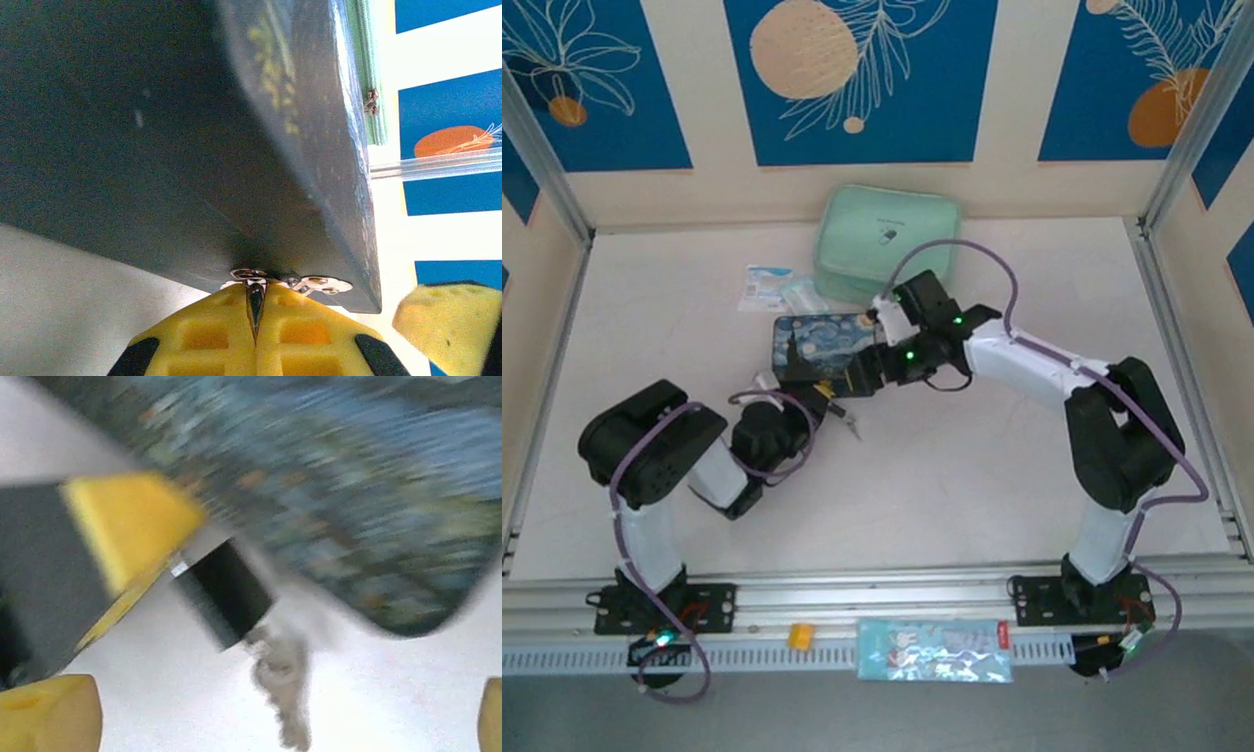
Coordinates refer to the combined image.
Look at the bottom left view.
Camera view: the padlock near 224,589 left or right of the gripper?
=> Left
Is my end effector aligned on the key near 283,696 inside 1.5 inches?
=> No
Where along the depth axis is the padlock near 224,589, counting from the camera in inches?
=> 6.6 inches
